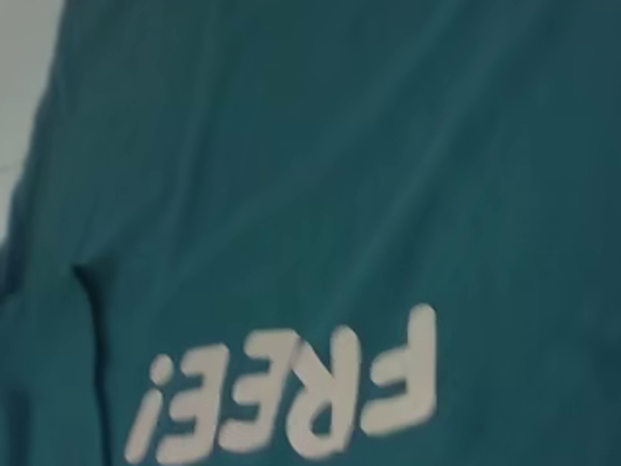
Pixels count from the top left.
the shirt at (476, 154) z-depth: 45.3 centimetres
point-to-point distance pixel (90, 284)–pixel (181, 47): 14.1 centimetres
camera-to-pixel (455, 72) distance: 48.3 centimetres
